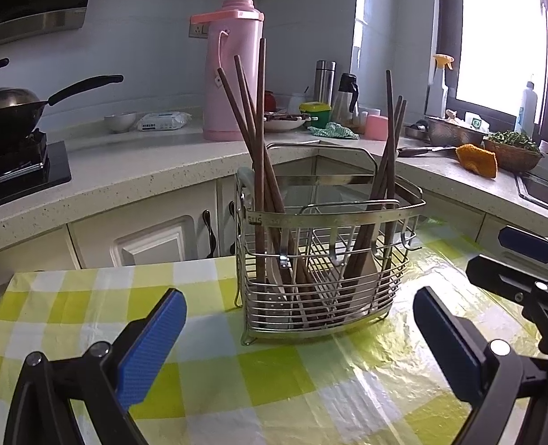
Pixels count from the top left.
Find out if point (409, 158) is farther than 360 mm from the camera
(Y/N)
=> Y
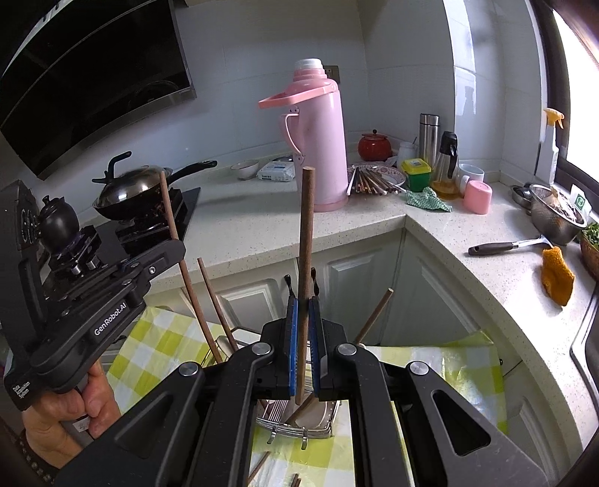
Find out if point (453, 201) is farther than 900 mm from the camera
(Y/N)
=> N
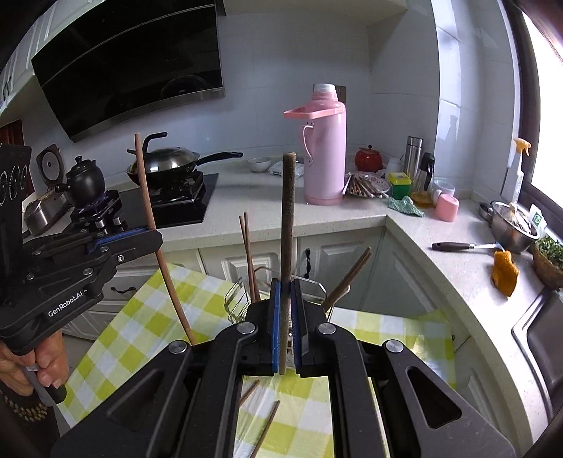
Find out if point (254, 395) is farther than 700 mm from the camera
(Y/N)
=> N
